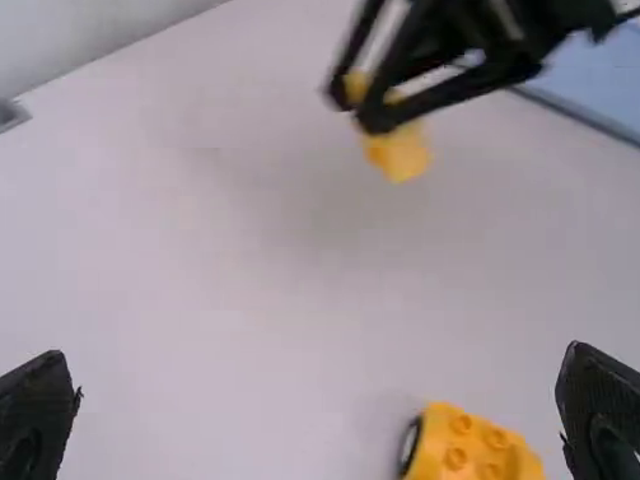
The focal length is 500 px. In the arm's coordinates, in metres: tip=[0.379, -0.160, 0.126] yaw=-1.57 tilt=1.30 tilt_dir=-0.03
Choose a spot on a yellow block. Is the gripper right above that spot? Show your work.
Yellow block: pixel (398, 153)
Spot straight below the gripper: below the picture
Offset right in the picture: about 0.043 m
Offset up in the picture: about 0.133 m
Picture right, in the arm's axes = (cos(yaw), sin(yaw)) = (cos(-1.57), sin(-1.57)) = (0.001, -1.000)
Picture up, in the arm's axes = (-sin(yaw), cos(yaw)) = (1.000, 0.001)
Move = offset right * picture right + offset up * picture up = 0.043 * (0.001, -1.000) + 0.133 * (1.000, 0.001) = (0.133, -0.043) m
New position = tip + move = (0.379, -0.160) + (0.133, -0.043) = (0.512, -0.203) m
Distance to move = sqrt(0.133^2 + (-0.043)^2) = 0.140 m
Lined up (within 0.02 m)? 0.140 >= 0.02, so no
